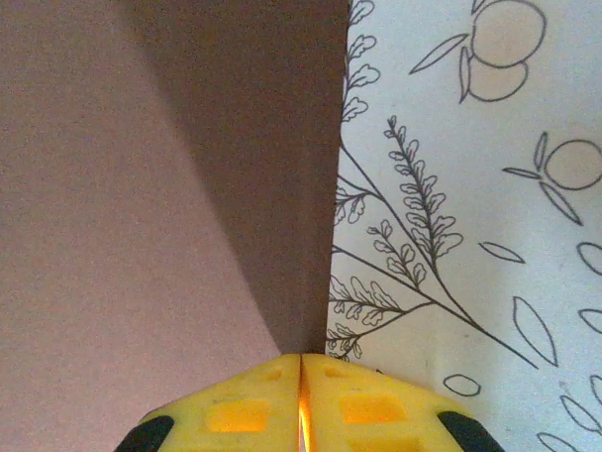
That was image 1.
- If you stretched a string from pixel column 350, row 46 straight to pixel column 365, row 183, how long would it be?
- ~1.0 in
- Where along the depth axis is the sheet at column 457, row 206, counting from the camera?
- ~2.5 in
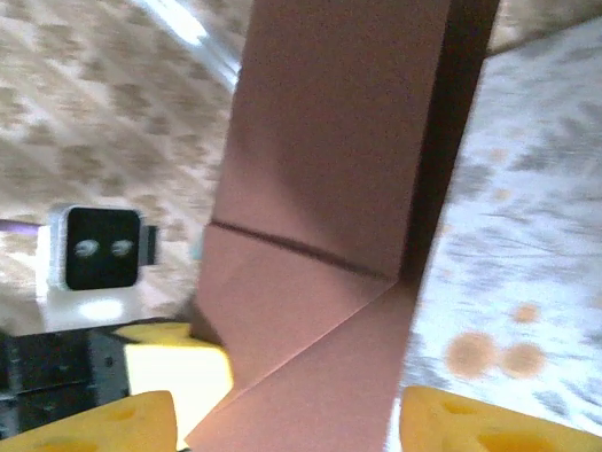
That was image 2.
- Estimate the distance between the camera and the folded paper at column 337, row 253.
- ~5.1 in
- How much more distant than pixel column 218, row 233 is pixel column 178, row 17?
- ~25.6 in
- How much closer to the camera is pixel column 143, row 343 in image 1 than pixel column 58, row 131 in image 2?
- 23.7 in
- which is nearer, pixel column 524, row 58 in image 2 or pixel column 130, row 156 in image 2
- pixel column 524, row 58 in image 2
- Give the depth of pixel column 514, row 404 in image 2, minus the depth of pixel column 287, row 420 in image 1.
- 9.6 in
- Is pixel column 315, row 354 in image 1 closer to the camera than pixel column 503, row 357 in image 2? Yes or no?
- yes
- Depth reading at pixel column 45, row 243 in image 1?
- ~4.6 in
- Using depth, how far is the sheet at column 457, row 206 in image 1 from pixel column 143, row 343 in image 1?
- ~3.8 in
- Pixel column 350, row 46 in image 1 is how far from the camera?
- ~2.7 in
